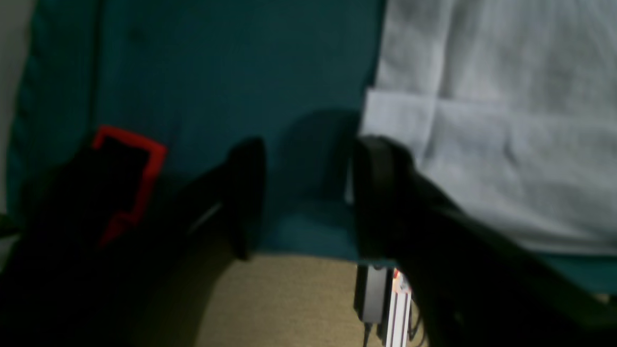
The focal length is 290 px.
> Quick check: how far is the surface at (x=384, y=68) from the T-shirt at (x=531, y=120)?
approx. 70 millimetres
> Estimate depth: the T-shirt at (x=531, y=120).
approx. 126 millimetres
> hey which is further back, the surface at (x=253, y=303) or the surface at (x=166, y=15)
the surface at (x=253, y=303)
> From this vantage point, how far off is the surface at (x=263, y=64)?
approx. 138 millimetres
